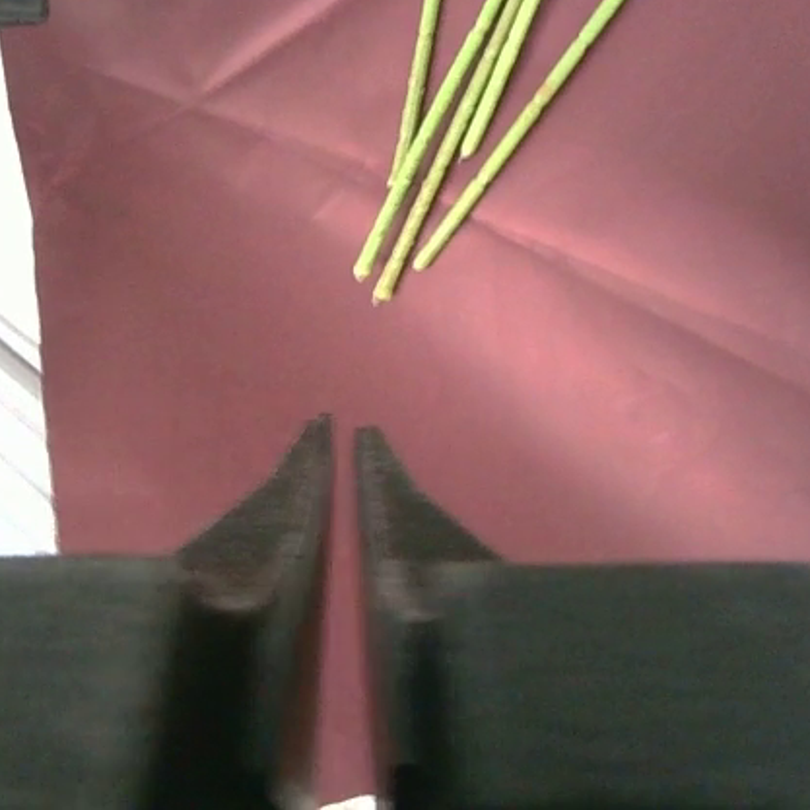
How far ahead of the fingertips is the red sheet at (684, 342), measured along the gripper's pointing direction?

Estimated 71mm.

Is the red sheet left or right of the robot hand?

Easy: right.

